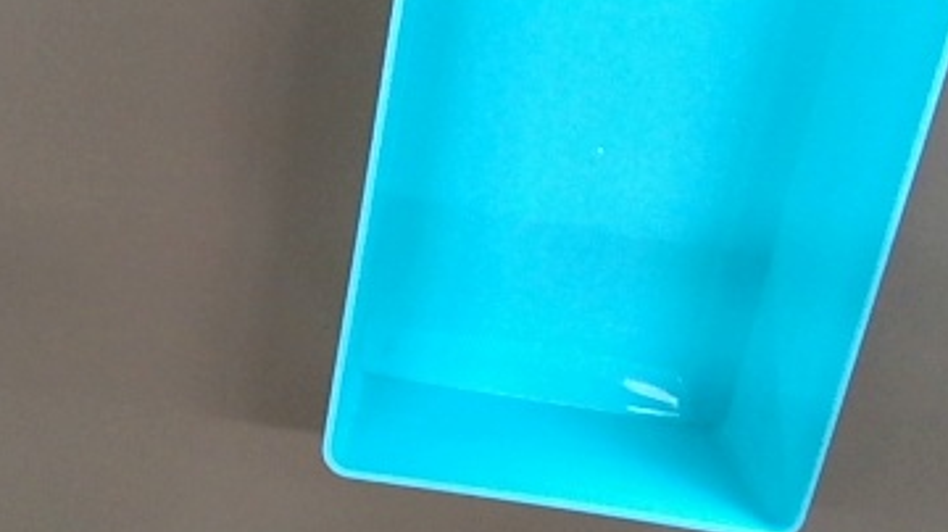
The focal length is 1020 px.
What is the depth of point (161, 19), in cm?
54.2
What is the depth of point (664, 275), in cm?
57.4
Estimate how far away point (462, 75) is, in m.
0.546
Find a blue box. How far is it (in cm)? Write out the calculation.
Position in the image: (675, 32)
Endpoints: (374, 123), (899, 211)
Apparent size = sqrt((899 - 374)^2 + (211 - 123)^2) = 532 px
Actual size: about 26.1 cm
Depth = focal length * actual size / apparent size = 1020 * 26.1 / 532 = 50.0 cm
